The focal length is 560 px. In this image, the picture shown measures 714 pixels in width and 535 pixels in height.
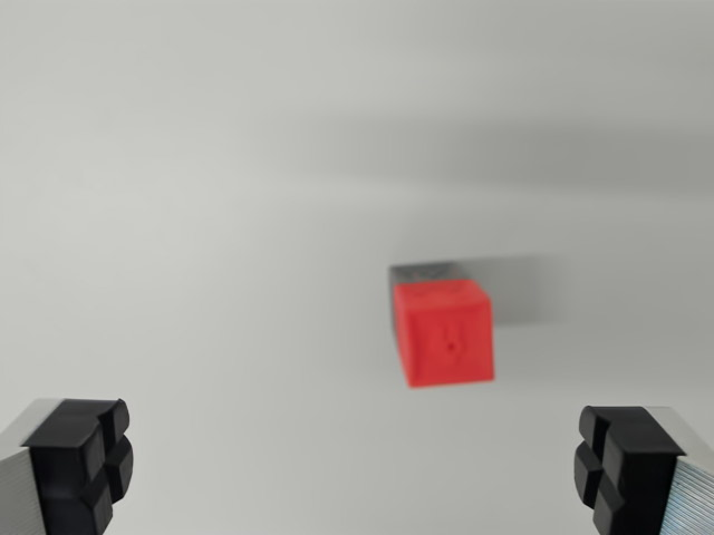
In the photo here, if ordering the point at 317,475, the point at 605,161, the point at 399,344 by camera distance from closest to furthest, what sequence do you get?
1. the point at 399,344
2. the point at 605,161
3. the point at 317,475

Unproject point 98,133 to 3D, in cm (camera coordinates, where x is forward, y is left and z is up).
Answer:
(41.4, 19.4, 10.0)

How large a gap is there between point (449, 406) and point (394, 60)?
27.4 centimetres

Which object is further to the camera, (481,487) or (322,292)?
(481,487)

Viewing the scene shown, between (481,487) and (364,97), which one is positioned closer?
(364,97)

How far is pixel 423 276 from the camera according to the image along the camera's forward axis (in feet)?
1.381

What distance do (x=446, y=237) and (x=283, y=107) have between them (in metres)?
0.157

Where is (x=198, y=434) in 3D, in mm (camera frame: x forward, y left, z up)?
(462, 137, -134)

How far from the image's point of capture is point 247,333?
17.61 inches

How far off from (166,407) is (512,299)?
29.0 cm

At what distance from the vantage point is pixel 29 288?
43.4cm

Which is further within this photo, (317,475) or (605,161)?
(317,475)

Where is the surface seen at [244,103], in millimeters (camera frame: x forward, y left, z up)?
(413, 88, 122)

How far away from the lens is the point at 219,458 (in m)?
0.467

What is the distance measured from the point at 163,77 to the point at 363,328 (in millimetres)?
237

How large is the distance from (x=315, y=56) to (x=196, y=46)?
8.4 centimetres

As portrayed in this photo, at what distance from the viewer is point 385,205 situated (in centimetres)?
43.1

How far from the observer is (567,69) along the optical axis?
416 mm

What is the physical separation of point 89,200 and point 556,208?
1.155ft

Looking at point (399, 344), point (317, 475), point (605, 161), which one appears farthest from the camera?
point (317, 475)

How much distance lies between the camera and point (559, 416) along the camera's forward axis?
18.51 inches

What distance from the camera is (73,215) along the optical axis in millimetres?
425

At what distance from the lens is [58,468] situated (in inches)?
3.48
